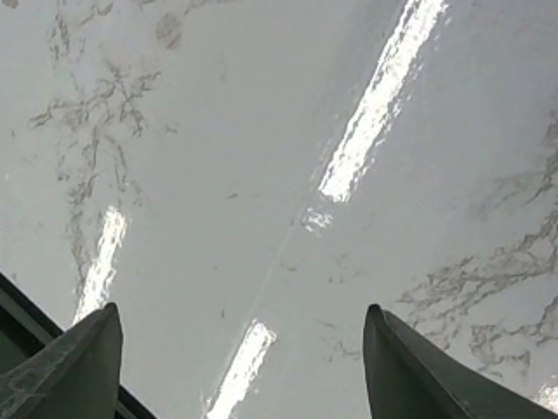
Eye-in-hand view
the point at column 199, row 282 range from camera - 0.28 meters
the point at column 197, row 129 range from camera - 0.27 meters
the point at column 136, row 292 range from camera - 0.31 meters
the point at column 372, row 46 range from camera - 0.22 meters
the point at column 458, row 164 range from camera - 0.22 meters
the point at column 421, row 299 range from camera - 0.23 meters
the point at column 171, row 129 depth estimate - 0.27 meters
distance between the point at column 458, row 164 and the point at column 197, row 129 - 0.10 meters
